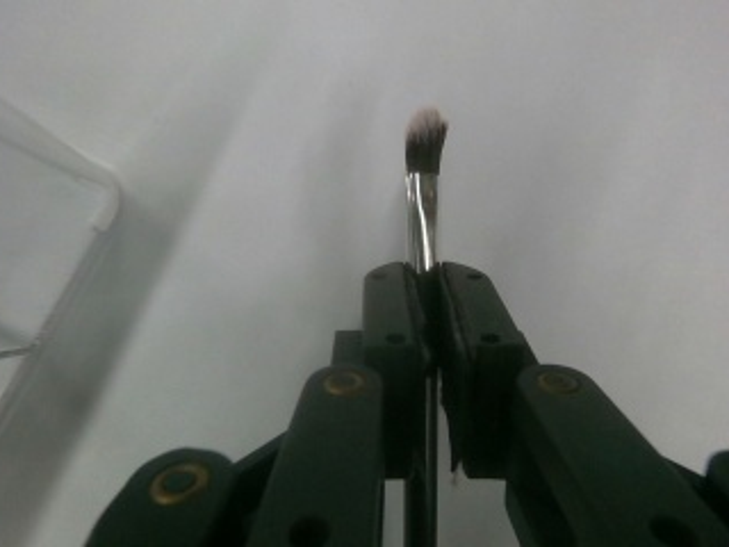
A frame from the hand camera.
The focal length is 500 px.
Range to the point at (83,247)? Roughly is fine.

The range from the camera to the point at (83,247) is 114 millimeters.

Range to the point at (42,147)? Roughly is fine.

The range from the camera to the point at (42,147) is 115 millimeters.

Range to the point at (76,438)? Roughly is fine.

The range from the camera to the point at (76,438) is 114 millimeters.

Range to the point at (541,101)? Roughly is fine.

The range from the camera to the point at (541,101) is 136 millimeters.

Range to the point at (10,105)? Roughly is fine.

The range from the camera to the point at (10,105) is 116 millimeters.

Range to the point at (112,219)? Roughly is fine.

The range from the camera to the point at (112,219) is 117 millimeters.

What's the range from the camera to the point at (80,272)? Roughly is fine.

The picture puts the point at (80,272) at a depth of 115 millimeters.

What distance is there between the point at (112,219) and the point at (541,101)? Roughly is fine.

The point at (112,219) and the point at (541,101) sit about 115 millimeters from each other.

